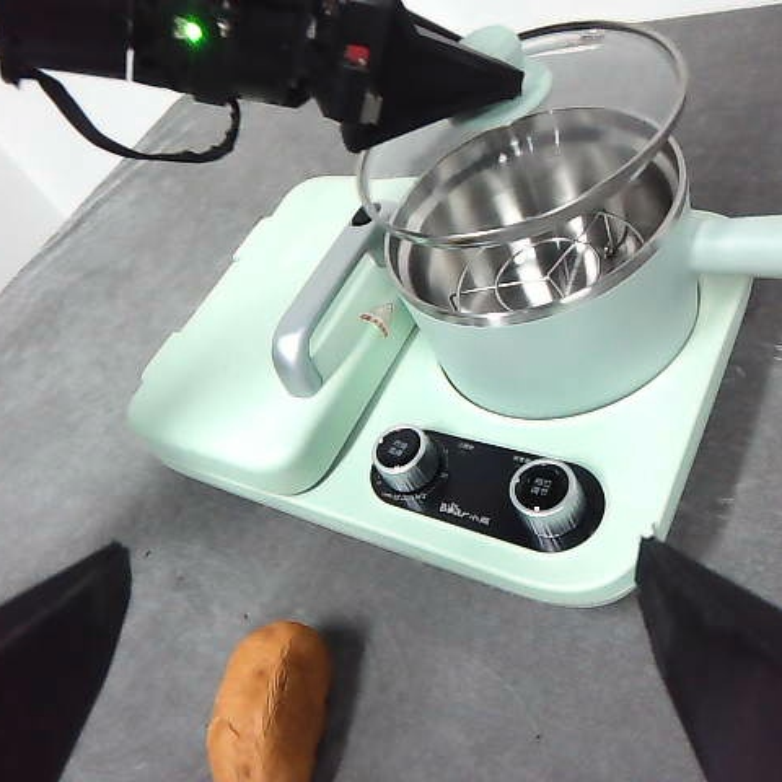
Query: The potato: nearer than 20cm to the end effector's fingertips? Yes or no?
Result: No
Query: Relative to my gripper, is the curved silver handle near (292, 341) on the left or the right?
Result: Left
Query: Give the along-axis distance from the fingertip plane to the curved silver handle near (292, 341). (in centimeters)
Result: 30.0cm
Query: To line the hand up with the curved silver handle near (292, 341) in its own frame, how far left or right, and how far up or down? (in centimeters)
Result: Left 5.3cm; down 5.5cm
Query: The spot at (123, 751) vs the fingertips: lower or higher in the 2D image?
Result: Lower
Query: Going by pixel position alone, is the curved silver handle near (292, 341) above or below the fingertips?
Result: Above
